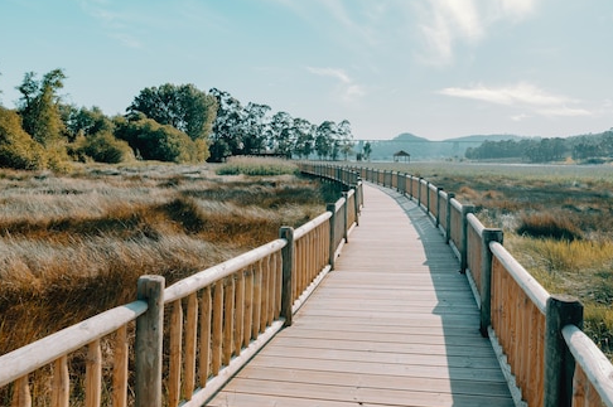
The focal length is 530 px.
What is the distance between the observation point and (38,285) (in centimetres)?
723

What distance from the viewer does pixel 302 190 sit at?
85.5 feet

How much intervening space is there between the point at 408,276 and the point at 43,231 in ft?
25.2

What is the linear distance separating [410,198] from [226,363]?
19.1 m

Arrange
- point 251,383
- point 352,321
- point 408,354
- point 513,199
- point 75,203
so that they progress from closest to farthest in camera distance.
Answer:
point 251,383 → point 408,354 → point 352,321 → point 75,203 → point 513,199

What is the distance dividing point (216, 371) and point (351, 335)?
6.70ft

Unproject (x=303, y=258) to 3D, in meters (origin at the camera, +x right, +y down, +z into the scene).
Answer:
(-0.05, 0.73, 6.99)

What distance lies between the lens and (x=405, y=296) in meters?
7.57

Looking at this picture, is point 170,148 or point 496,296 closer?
point 496,296

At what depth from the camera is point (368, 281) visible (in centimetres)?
849

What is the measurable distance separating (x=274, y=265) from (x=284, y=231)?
0.41 metres

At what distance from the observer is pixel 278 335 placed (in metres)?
5.71

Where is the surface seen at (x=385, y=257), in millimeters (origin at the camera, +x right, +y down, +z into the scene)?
(1529, 1059, 10455)

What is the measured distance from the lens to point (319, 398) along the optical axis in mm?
4125

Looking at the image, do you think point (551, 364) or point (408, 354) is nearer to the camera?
point (551, 364)

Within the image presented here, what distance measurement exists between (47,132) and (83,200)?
32.2 meters

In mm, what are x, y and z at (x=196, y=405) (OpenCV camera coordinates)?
(-793, 1449, 3771)

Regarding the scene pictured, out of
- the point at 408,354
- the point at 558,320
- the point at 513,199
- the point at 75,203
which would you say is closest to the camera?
the point at 558,320

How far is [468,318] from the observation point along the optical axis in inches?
255

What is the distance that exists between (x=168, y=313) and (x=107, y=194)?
47.7 ft

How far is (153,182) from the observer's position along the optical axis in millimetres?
28830

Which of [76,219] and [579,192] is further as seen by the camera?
[579,192]

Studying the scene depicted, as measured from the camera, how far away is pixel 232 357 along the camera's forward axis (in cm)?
467
